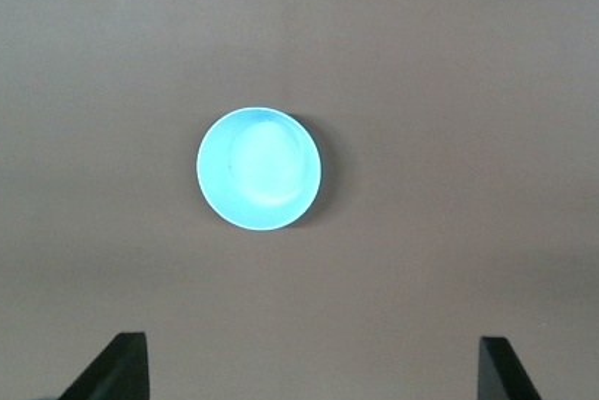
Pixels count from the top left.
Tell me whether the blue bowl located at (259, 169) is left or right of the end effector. Left
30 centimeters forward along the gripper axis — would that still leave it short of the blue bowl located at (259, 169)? Yes
